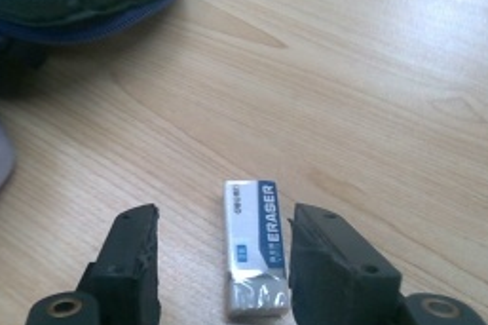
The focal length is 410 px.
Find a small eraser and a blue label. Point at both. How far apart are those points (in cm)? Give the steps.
Small eraser: pixel (259, 293), depth ≈ 12.2 cm
Blue label: pixel (272, 249), depth ≈ 12.7 cm
Difference in the image plane ≈ 1.3 cm
Depth difference = 12.7 − 12.2 = 0.5 cm
Distance = √(difference in the image plane² + depth difference²) = √(1.3² + 0.5²) = 1.4 cm
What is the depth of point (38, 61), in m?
0.171
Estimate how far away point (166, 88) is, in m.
0.170
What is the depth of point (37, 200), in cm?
14.9
